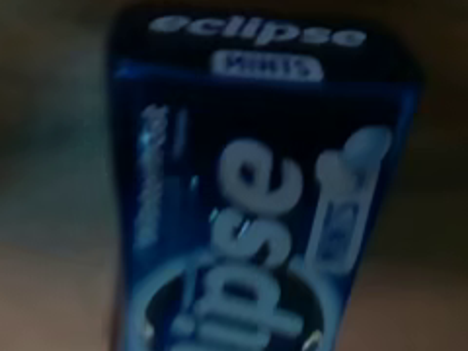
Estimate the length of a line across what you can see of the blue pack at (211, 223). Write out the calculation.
Actual span ~ 3.5 cm
Edge pixels: (121, 222), (370, 226)
Span in pixels = sqrt((370 - 121)**2 + (226 - 222)**2) = 249 px
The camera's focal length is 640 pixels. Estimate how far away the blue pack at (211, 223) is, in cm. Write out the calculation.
Distance from the camera = focal length * actual span / span in pixels = 640 * 3.5 / 249 = 9.0 cm
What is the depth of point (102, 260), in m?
0.12
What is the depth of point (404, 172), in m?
0.11
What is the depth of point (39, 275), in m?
0.12
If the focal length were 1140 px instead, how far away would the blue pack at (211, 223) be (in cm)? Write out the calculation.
Distance from the camera = focal length * actual span / span in pixels = 1140 * 3.5 / 249 = 16.0 cm
